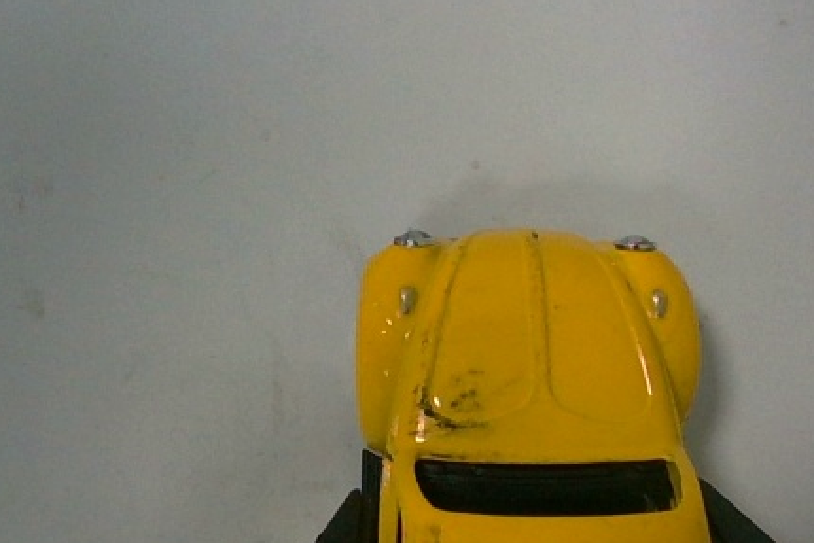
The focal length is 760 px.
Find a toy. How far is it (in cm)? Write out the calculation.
Position in the image: (536, 498)
Edge pixels: (380, 513), (702, 499)
Size in the image = √((702 − 380)² + (513 − 499)²) = 322 px
Actual size ≈ 3.6 cm
Depth = focal length × actual size ÷ size in the image = 760 × 3.6 ÷ 322 = 8.5 cm
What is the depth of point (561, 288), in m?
0.095
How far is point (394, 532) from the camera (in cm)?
8.5
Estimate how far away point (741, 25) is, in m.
0.138
